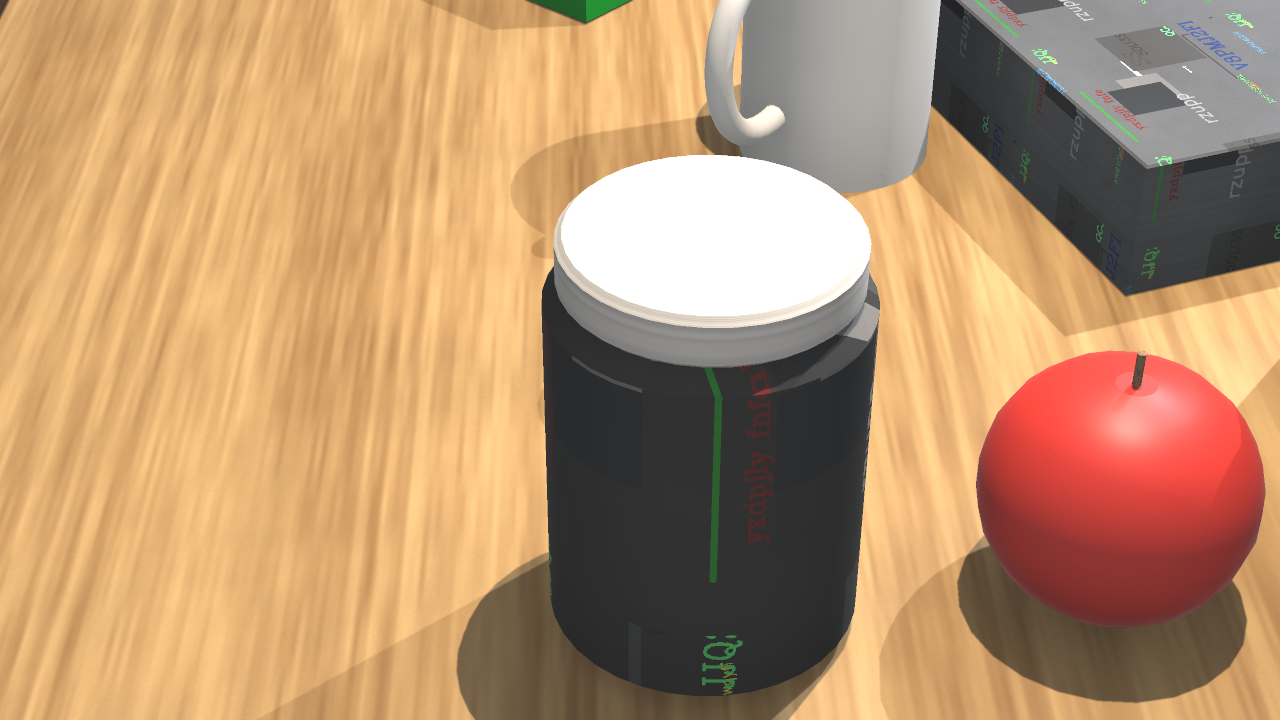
Looking at this photo, what's the depth of the spot at (257, 276)? Round it. The distance between the lens and the spot at (257, 276) is 74 centimetres.
Range to the spot at (1115, 499)? Round it. The photo places the spot at (1115, 499) at a depth of 55 centimetres.
Are the camera and the jar seen at (707, 421) less than 97 centimetres apart? True or false? True.
Tell me the distance from the viewpoint to the spot at (758, 578). Round it. The estimated depth of the spot at (758, 578) from the camera is 54 centimetres.
